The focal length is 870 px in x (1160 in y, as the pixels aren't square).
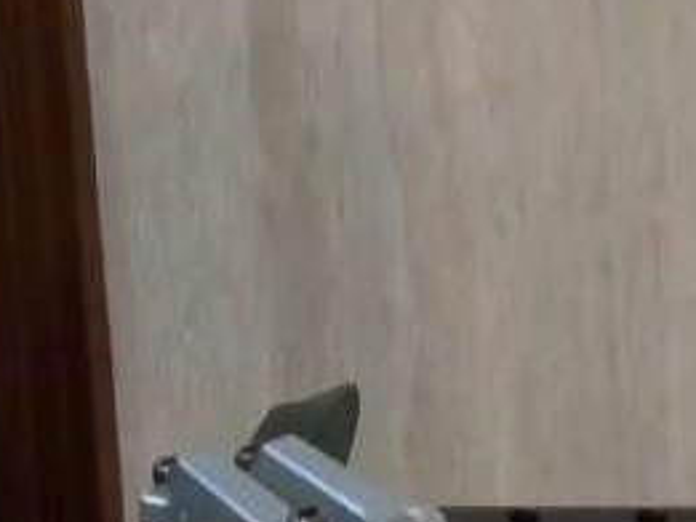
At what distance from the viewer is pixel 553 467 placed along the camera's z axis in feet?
1.37

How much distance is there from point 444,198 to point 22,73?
19.6 centimetres

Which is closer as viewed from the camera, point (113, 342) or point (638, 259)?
point (638, 259)

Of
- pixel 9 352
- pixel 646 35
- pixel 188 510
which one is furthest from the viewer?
pixel 9 352

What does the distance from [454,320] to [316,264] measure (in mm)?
70

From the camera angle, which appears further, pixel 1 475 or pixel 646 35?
pixel 1 475

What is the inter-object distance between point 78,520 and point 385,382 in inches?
5.74

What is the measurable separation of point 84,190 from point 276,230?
0.283ft

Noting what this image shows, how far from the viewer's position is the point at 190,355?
1.460 feet

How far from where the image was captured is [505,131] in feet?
1.33

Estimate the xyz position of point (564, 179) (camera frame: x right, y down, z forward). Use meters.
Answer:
(0.104, -0.029, 0.401)

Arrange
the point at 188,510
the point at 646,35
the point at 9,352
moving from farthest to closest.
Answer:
1. the point at 9,352
2. the point at 646,35
3. the point at 188,510

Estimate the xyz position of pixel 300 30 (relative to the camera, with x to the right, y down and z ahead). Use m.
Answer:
(-0.022, -0.083, 0.417)

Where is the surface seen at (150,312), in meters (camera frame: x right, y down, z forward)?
(-0.092, 0.017, 0.445)

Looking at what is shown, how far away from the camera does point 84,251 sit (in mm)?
424

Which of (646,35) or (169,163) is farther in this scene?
(169,163)

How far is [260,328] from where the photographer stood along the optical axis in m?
0.44

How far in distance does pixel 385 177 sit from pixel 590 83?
104 millimetres

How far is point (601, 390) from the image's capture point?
0.41m

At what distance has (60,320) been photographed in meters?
0.43

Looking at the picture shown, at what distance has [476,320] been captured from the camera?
41.8cm

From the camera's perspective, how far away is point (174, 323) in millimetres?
444

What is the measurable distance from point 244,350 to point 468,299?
0.11 metres
